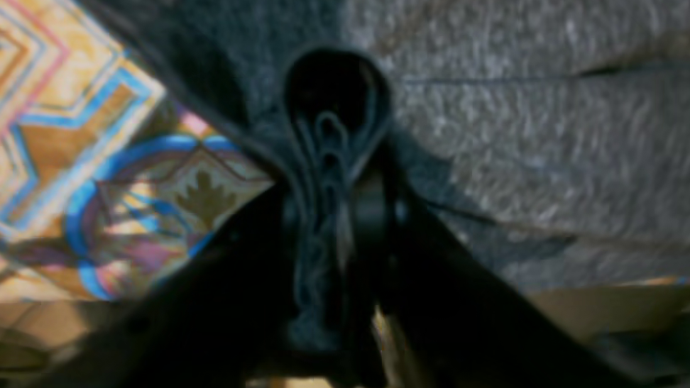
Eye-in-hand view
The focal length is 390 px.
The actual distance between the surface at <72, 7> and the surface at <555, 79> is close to 11.7 cm.
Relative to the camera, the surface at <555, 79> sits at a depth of 10.3 cm.
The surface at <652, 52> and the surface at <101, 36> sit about 13.6 cm from each other.
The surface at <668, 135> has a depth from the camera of 11.5 cm.
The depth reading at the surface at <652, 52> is 10.0 cm.
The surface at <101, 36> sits 8.7 cm from the camera.
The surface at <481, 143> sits 11.3 cm from the camera.
